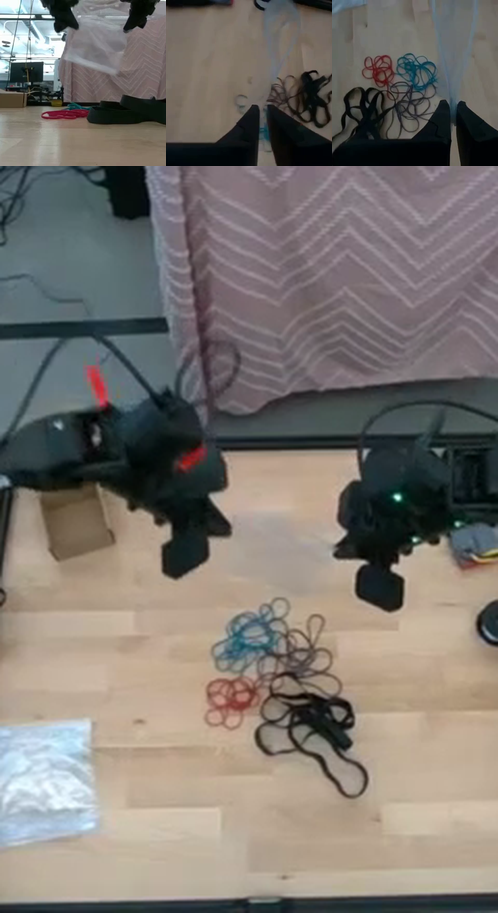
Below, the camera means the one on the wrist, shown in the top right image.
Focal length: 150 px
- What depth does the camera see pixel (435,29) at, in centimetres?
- Roughly 38.6 cm.
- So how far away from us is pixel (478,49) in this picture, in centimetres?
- About 35.0 cm from the camera.
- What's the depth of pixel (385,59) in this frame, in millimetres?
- About 388 mm.
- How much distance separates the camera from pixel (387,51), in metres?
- It's 0.393 m away.
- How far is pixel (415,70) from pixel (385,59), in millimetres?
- Best guess: 82 mm.
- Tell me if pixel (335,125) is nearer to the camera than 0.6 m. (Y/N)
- Y
